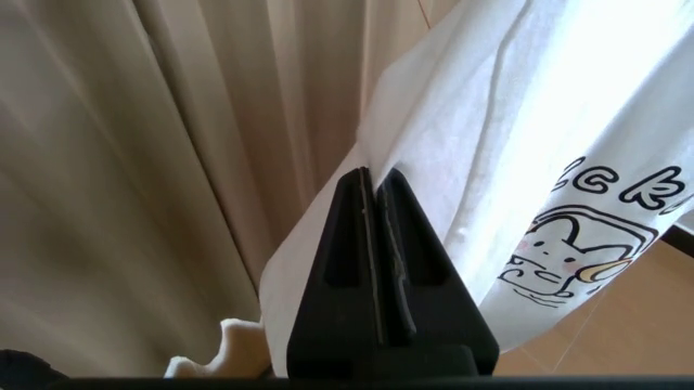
What is the true 3D distance from pixel column 43, row 324 to pixel column 120, row 53, in cm? Round it.
Roughly 54 centimetres.
Depth of pixel column 191, row 343 minus depth of pixel column 69, row 79, in cm? Round it.
55 centimetres behind.
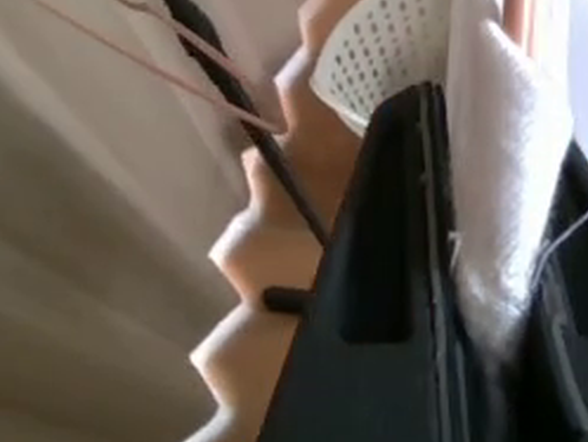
What is the true 3D distance from pixel column 296, row 256 to pixel column 253, row 13, in cm? Round it.
Roughly 46 centimetres.
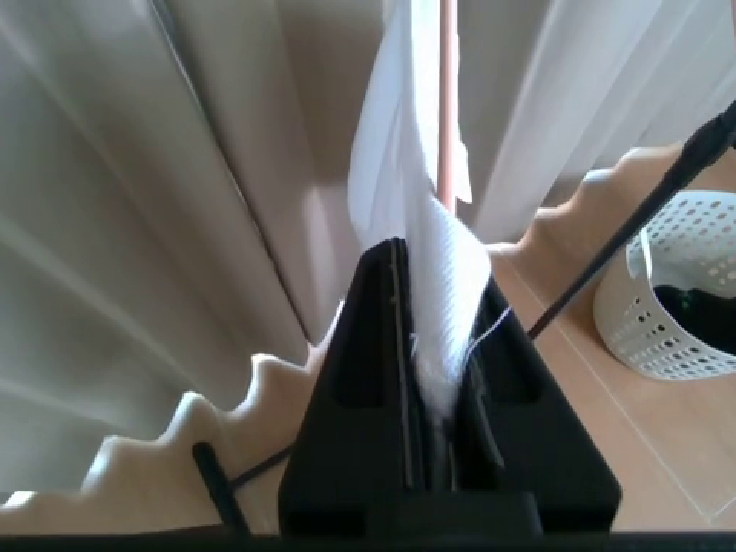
What is the true 3D distance from pixel column 552, row 177 to pixel column 696, row 459, in cm? Round it.
Roughly 72 centimetres.
